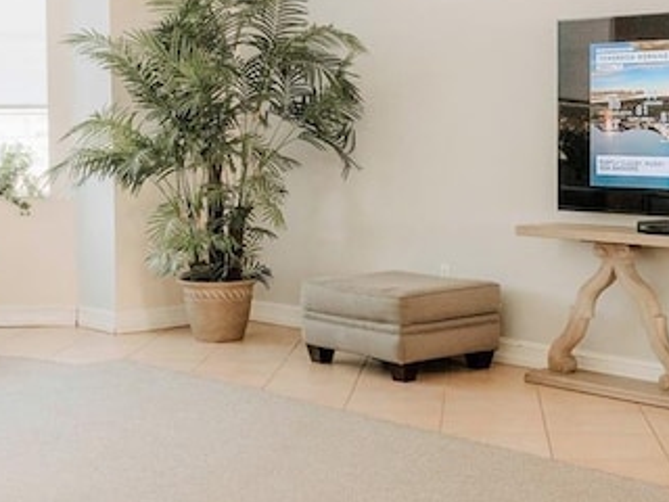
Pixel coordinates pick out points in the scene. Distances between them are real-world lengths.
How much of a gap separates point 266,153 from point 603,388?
2416mm

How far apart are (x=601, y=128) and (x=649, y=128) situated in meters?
0.27

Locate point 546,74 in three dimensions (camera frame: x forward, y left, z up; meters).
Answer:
(6.55, -1.01, 0.84)

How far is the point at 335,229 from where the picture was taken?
310 inches

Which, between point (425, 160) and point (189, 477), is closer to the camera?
point (189, 477)

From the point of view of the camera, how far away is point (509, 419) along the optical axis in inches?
222

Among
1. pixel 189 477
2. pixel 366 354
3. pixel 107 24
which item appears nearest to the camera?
pixel 189 477

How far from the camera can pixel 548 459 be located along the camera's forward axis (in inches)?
196

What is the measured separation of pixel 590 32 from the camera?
6.17 m

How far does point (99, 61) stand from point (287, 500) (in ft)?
12.9

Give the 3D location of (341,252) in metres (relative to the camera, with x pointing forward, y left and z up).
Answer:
(7.84, -0.04, -0.01)

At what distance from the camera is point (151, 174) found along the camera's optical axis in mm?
7370

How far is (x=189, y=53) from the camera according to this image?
7308mm

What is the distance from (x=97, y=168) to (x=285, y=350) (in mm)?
1398

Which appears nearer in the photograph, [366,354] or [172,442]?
[172,442]

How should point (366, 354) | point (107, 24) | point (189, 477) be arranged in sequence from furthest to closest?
point (107, 24)
point (366, 354)
point (189, 477)

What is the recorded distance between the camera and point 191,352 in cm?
733

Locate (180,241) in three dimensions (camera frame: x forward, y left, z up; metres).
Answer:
(7.38, 0.81, 0.05)

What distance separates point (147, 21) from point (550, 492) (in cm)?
447

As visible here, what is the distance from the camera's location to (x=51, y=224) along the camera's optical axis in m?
8.42

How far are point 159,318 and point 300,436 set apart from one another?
3003mm

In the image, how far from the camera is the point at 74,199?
27.6 feet

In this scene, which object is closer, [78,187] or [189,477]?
[189,477]
